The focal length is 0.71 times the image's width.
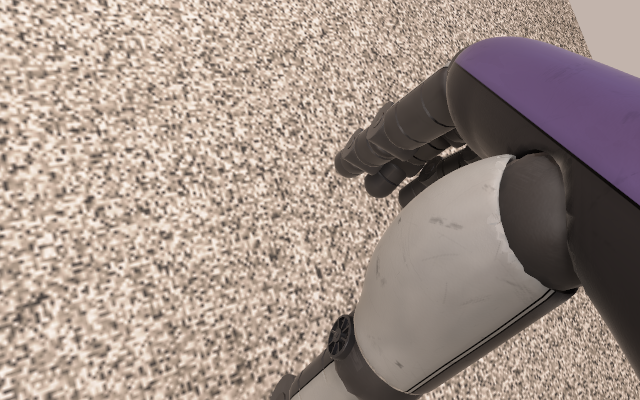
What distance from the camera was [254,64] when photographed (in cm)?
71.8

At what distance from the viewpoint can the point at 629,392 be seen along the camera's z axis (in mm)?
989

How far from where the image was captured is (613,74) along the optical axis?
0.125m

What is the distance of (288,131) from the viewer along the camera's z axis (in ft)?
2.352

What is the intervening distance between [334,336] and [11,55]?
22.49 inches

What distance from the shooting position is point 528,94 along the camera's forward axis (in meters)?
0.139

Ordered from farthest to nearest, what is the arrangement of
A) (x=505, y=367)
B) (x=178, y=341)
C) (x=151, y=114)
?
1. (x=505, y=367)
2. (x=151, y=114)
3. (x=178, y=341)

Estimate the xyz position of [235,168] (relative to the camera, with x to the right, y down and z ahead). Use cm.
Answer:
(-12.1, -4.5, 65.3)

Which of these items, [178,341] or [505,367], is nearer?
[178,341]

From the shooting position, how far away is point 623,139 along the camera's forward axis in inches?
4.04

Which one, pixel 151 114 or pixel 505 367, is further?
pixel 505 367

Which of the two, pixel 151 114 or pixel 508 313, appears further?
pixel 151 114

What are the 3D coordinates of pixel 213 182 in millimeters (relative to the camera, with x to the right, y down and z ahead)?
(-147, -24, 630)

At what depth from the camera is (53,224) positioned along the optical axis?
0.517m

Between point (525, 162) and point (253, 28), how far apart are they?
0.685 metres

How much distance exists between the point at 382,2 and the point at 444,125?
77.8 centimetres

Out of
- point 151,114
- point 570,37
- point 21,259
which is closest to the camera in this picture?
point 21,259

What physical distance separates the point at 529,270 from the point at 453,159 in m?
0.204

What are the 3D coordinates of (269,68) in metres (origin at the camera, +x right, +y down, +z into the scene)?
(-0.081, -0.211, 0.731)

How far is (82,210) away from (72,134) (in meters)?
0.096

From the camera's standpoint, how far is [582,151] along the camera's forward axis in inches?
4.35

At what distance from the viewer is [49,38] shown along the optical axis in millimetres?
570

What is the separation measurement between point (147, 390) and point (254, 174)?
0.310 metres
